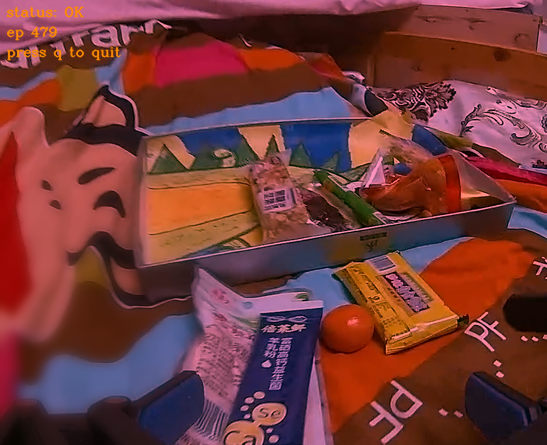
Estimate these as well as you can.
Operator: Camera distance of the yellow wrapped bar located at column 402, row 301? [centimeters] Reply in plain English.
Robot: The yellow wrapped bar located at column 402, row 301 has a depth from the camera of 26.1 cm.
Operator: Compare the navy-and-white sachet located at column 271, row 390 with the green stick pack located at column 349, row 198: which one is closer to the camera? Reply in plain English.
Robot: Between the navy-and-white sachet located at column 271, row 390 and the green stick pack located at column 349, row 198, the one more in the foreground is the navy-and-white sachet.
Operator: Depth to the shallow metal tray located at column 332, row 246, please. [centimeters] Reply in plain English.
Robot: The shallow metal tray located at column 332, row 246 lies at roughly 31.5 cm from the camera.
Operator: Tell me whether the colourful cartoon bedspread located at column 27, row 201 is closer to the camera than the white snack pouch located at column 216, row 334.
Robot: no
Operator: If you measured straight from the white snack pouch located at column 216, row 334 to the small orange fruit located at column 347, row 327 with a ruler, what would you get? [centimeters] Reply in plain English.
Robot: The white snack pouch located at column 216, row 334 and the small orange fruit located at column 347, row 327 sit about 8.1 cm from each other.
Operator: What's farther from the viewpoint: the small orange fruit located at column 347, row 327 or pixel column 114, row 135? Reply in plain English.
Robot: In terms of distance to the camera, between the small orange fruit located at column 347, row 327 and pixel column 114, row 135 the larger belongs to pixel column 114, row 135.
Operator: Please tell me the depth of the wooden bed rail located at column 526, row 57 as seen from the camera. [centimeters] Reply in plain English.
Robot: The wooden bed rail located at column 526, row 57 appears at a camera distance of 52.7 cm.
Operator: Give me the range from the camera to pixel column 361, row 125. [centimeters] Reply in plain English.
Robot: The depth of pixel column 361, row 125 is 54.1 cm.
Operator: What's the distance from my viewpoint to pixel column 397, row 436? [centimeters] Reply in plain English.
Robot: From where the picture was taken, pixel column 397, row 436 is about 17.6 cm away.
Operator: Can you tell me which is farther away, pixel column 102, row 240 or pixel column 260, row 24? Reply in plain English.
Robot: Of pixel column 102, row 240 and pixel column 260, row 24, the camera is farther from pixel column 260, row 24.
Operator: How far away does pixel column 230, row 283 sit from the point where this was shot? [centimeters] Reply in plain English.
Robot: Pixel column 230, row 283 appears at a camera distance of 30.6 cm.
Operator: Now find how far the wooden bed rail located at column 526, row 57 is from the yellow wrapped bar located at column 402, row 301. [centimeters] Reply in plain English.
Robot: Between the yellow wrapped bar located at column 402, row 301 and the wooden bed rail located at column 526, row 57, the distance is 52.0 cm.
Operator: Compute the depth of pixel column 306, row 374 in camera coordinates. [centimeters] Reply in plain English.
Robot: The range from the camera to pixel column 306, row 374 is 21.0 cm.
